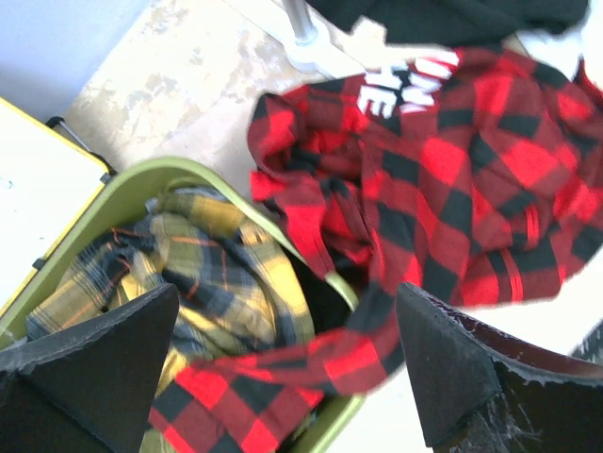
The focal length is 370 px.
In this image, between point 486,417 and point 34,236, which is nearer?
point 486,417

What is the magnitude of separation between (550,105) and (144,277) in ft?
1.38

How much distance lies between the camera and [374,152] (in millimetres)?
325

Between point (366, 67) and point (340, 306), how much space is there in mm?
306

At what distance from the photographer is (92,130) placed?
52.1 cm

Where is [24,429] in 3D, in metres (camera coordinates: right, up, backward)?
(-0.052, -0.036, -0.066)

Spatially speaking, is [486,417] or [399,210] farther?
[399,210]

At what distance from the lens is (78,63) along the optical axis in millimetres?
505

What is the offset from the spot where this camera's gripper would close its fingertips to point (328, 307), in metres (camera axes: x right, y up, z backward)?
(0.028, -0.044, -0.178)

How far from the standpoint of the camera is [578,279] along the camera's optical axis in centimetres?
40.1

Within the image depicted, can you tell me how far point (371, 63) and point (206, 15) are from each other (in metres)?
0.24

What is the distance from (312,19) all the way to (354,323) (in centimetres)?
37.3

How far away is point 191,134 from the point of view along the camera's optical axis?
49.3cm

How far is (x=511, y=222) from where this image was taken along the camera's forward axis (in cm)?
37.1

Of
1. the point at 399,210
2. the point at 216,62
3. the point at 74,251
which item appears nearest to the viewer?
the point at 399,210

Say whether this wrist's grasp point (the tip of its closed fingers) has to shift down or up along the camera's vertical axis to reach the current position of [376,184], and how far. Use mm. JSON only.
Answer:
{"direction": "up", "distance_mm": 62}

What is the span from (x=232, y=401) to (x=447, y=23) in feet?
1.50

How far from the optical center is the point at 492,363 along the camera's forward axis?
74mm

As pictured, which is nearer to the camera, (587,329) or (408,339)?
(408,339)

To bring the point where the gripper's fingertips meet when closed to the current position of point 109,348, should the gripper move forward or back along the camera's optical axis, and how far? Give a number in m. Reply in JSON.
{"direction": "back", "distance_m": 0.053}

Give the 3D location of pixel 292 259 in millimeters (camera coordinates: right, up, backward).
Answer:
(-12, -26, -323)

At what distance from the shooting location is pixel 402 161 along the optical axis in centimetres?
32.9

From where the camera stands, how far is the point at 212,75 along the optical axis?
0.49 m

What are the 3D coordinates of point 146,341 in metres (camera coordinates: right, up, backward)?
(-0.051, -0.036, -0.117)

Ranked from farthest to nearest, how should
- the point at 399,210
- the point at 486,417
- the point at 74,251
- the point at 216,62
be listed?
the point at 216,62, the point at 74,251, the point at 399,210, the point at 486,417

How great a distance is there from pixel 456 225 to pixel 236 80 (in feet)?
1.11

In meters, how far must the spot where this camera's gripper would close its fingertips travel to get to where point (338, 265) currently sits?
0.12
